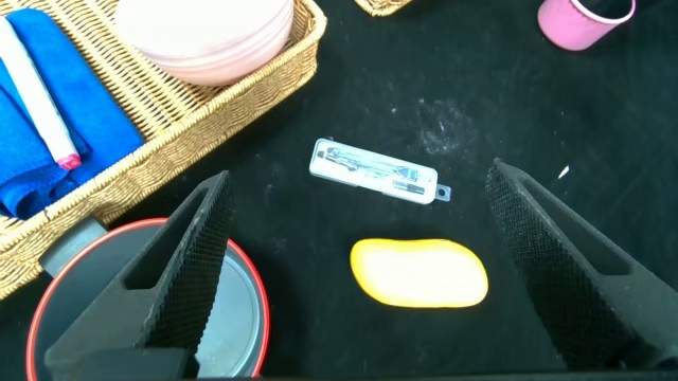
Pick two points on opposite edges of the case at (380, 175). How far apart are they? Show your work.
Real size ≈ 3.8 cm
Edges: (376, 191), (386, 155)
Size in pixels = √((386 - 376)² + (191 - 155)²) = 37 px
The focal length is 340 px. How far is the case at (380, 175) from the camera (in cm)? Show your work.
Depth = focal length · real size / size in pixels = 340 · 3.8 / 37 = 34.9 cm
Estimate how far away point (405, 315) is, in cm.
30.8
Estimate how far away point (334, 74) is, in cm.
37.1
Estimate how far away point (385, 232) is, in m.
0.33
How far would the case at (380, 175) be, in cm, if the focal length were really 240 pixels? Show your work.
Depth = focal length · real size / size in pixels = 240 · 3.8 / 37 = 24.6 cm
